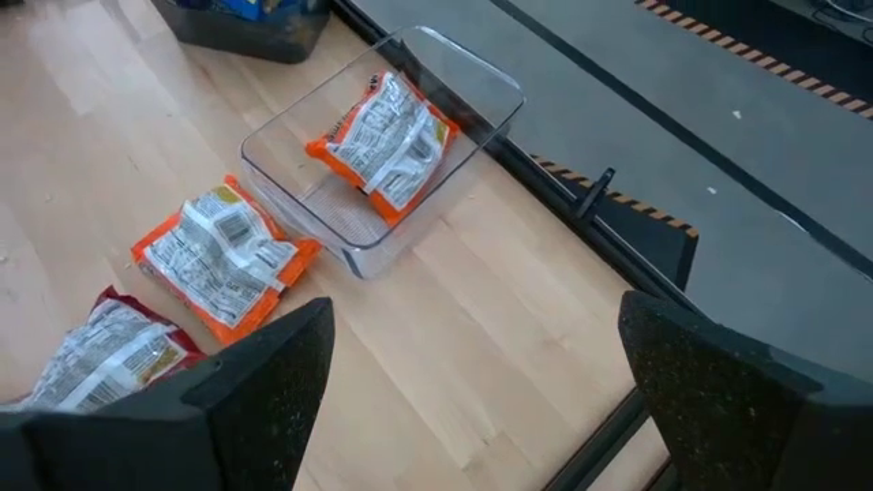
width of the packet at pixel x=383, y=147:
10.4 cm
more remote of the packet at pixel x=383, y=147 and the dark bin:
the dark bin
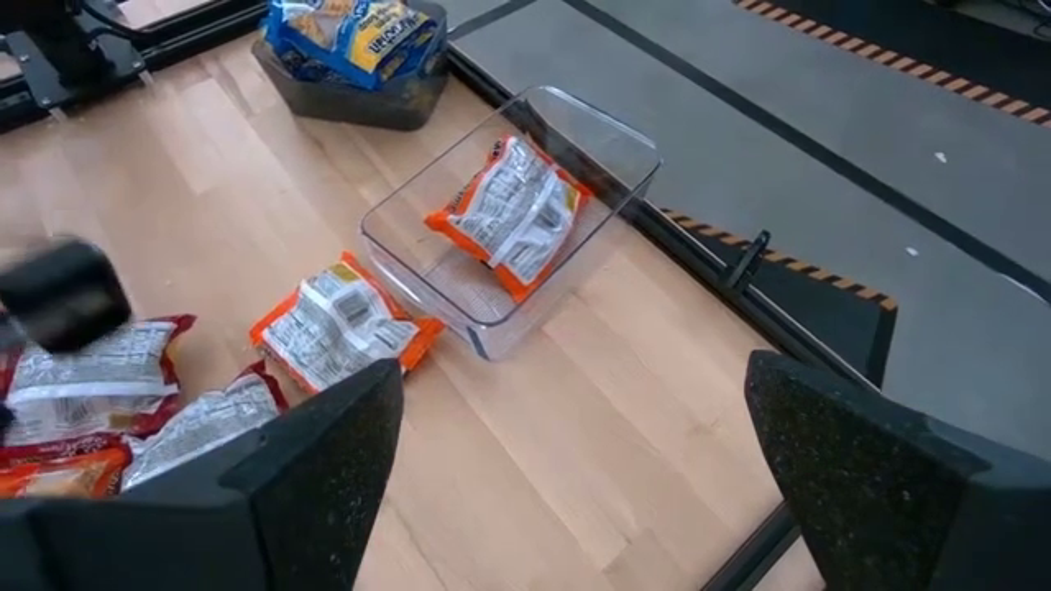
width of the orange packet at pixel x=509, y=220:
10.4 cm
